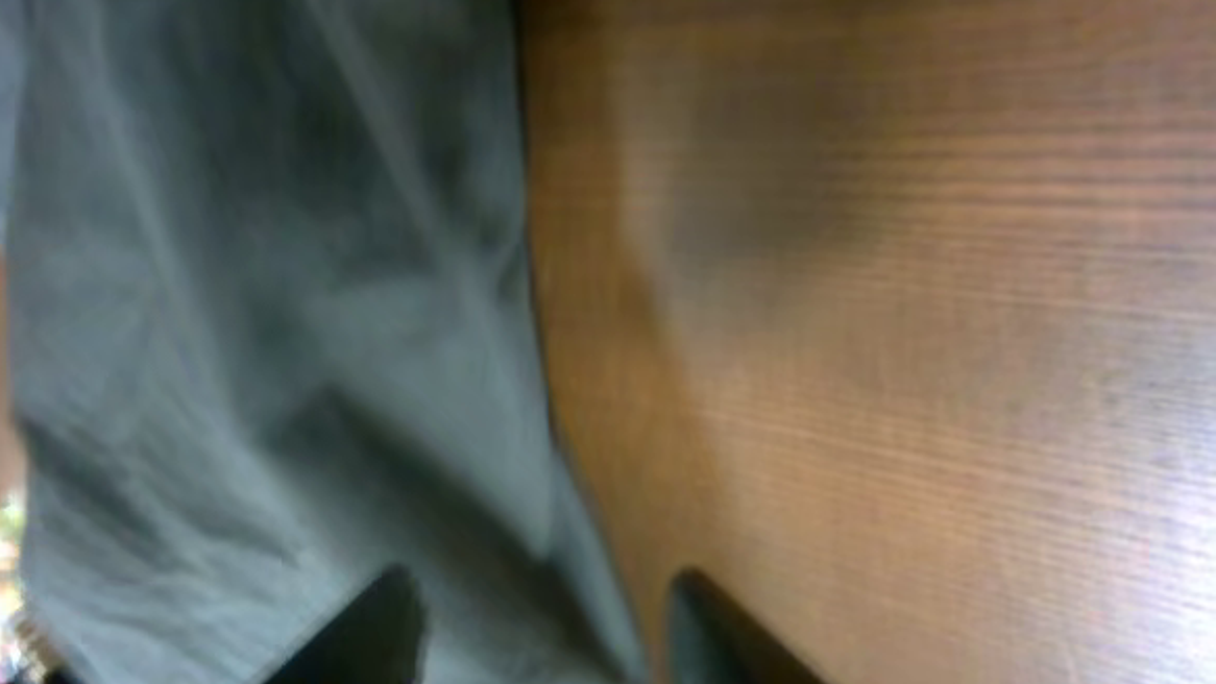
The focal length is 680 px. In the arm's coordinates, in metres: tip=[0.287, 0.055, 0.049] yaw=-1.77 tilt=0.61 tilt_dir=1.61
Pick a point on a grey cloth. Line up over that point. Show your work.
Grey cloth: pixel (282, 407)
Going straight down, the gripper lands at: (703, 402)
Offset right in the image: about -0.079 m
Offset up in the image: about -0.009 m
Image right, in the arm's axes = (cos(yaw), sin(yaw)) = (cos(-1.77), sin(-1.77)) = (-0.198, -0.980)
Image up, in the arm's axes = (-sin(yaw), cos(yaw)) = (0.980, -0.198)
Move = offset right * image right + offset up * image up = -0.079 * (-0.198, -0.980) + (-0.009) * (0.980, -0.198) = (0.007, 0.079) m
Target = tip + move = (0.287, 0.055) + (0.007, 0.079) = (0.294, 0.134) m
Length of the move = sqrt(0.007^2 + 0.079^2) = 0.079 m
Lined up before moving (within 0.02 m)? 0.079 >= 0.02, so no
